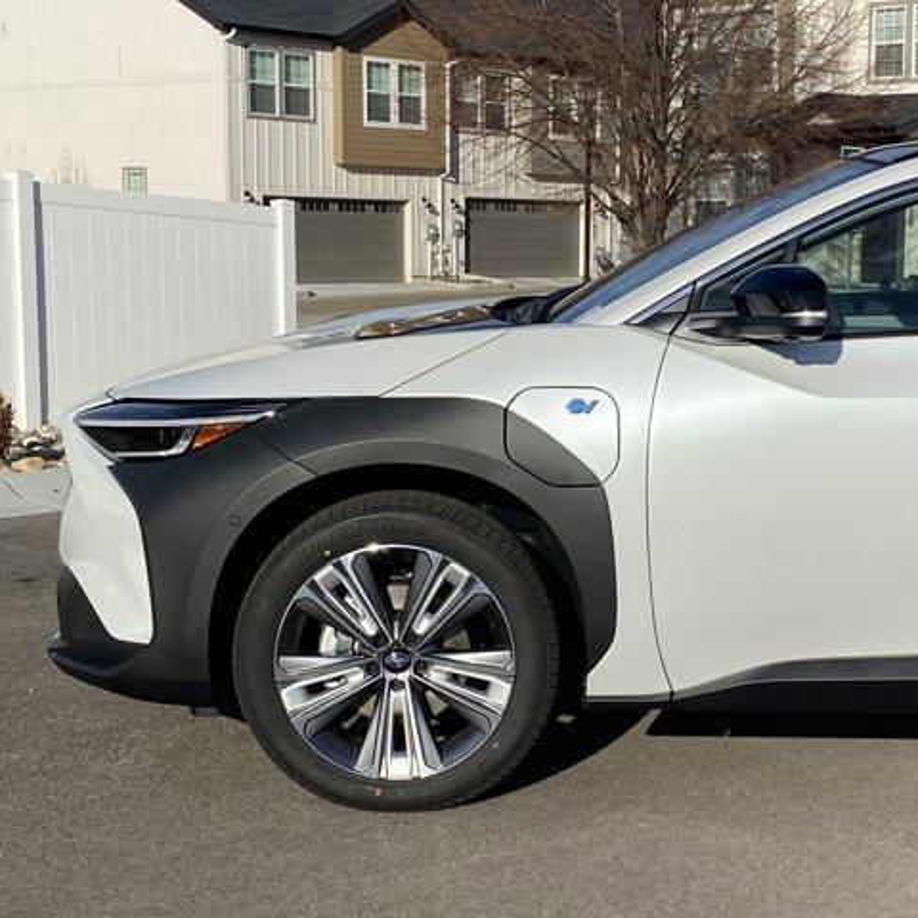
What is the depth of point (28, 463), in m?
10.156
